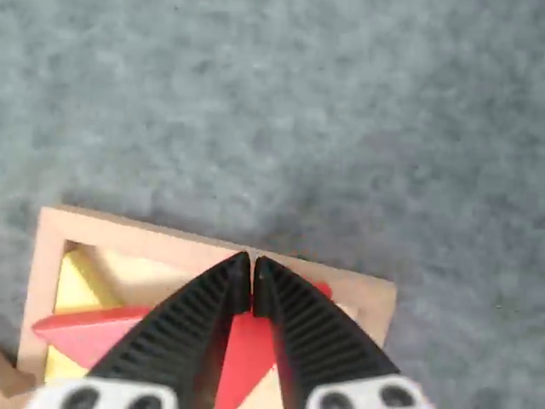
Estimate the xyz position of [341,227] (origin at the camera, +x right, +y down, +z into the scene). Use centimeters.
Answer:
(2.1, 0.8, 13.6)

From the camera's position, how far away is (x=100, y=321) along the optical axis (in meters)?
0.12

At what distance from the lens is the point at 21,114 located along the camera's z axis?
13.3 cm

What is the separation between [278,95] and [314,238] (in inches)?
2.02

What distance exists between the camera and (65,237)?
129 mm

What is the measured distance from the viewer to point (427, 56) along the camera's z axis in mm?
128

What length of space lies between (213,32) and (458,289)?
12.3cm

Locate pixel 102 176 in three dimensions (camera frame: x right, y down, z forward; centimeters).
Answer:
(-6.2, -1.0, 13.5)

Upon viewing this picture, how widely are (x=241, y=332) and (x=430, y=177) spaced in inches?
3.27

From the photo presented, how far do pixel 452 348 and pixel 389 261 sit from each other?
0.134 ft

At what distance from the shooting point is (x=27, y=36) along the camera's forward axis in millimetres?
129

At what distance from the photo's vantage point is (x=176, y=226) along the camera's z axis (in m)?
0.14

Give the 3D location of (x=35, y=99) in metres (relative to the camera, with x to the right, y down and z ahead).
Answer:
(-0.084, -0.036, 0.132)

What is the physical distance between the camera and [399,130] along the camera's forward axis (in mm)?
131

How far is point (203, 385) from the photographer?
0.279 ft

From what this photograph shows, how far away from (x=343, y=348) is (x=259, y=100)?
8.3 centimetres

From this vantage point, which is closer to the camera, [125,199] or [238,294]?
[238,294]

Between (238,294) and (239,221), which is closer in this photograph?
(238,294)

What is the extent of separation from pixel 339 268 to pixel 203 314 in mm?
57

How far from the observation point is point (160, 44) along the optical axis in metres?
0.13
